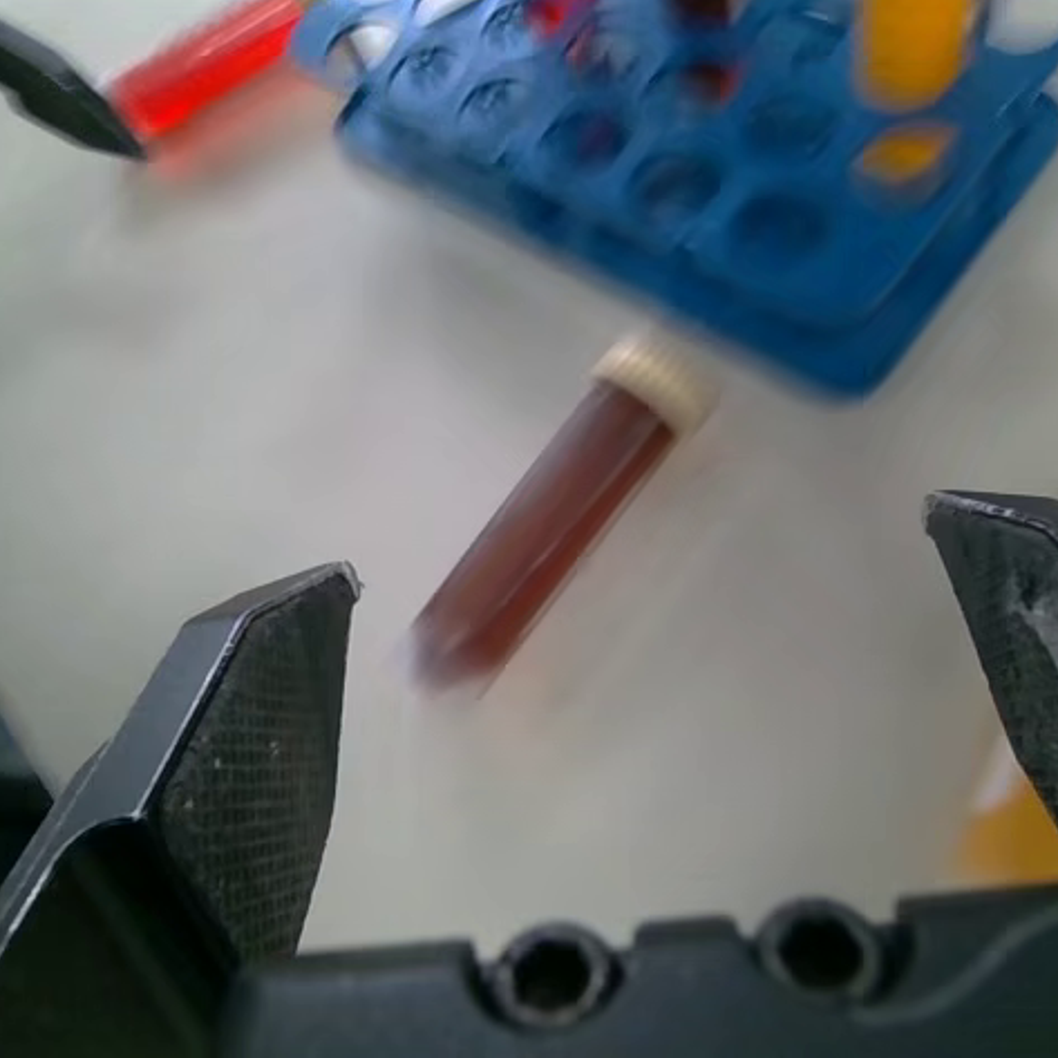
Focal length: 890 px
How long is the maroon tube physically, in m? Answer: 0.125 m
0.06 m wide hole, the maroon tube pass or not Answer: yes
Camera distance of the maroon tube, in m? Answer: 0.239 m
